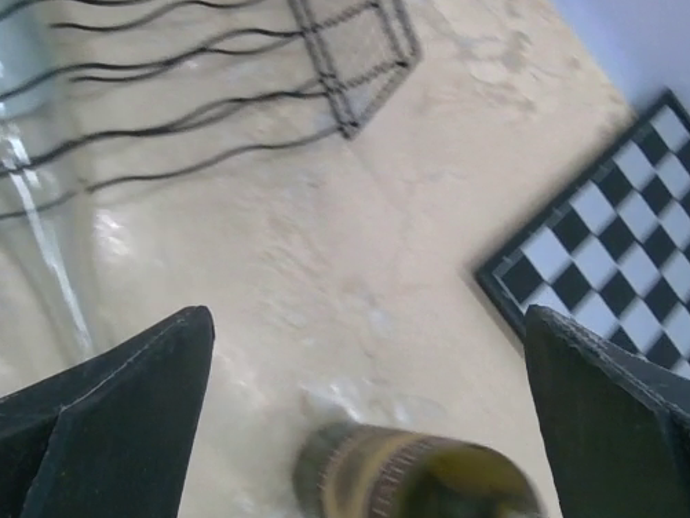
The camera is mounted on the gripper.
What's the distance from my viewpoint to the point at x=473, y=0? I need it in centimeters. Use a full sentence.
Measured from the camera, the point at x=473, y=0 is 55.2 cm away.
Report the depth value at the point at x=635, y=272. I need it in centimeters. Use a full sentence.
The range from the camera to the point at x=635, y=272 is 53.3 cm.
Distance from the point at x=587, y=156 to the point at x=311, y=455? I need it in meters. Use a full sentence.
The vector from the point at x=311, y=455 to the point at x=587, y=156 has a length of 0.375 m.
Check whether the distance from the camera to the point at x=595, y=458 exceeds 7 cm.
yes
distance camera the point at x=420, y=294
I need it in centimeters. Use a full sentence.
The point at x=420, y=294 is at a depth of 48.3 cm.
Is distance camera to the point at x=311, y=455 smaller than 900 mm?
yes
